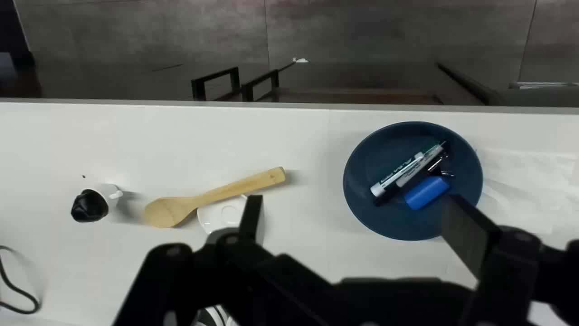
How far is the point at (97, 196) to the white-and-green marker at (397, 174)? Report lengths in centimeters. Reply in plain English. Straight-line distance, the point at (97, 196) to the white-and-green marker at (397, 174): 51.1 cm.
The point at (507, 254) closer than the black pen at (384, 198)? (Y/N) Y
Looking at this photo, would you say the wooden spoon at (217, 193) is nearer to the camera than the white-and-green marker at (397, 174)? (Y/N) N
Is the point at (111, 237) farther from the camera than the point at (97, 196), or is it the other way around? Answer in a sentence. For the point at (111, 237) versus the point at (97, 196), the deeper object is the point at (111, 237).
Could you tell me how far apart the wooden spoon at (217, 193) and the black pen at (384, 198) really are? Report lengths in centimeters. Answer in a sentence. From the wooden spoon at (217, 193) to the black pen at (384, 198) it is 26.8 cm.
